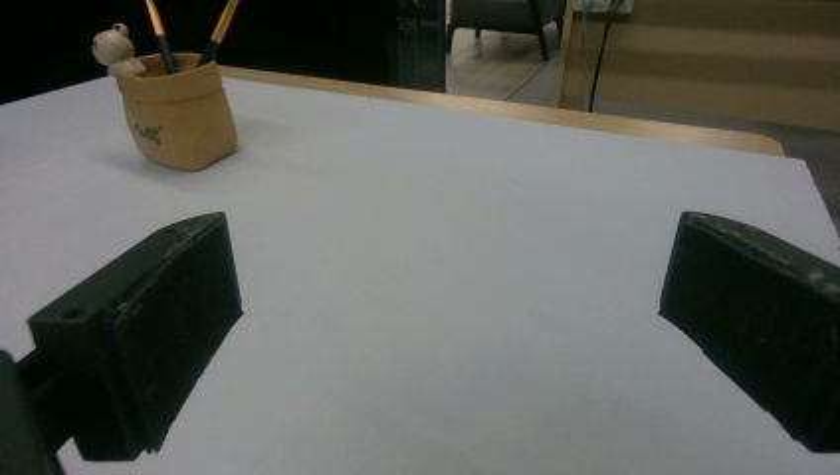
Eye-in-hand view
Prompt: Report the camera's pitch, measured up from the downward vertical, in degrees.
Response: about 54 degrees

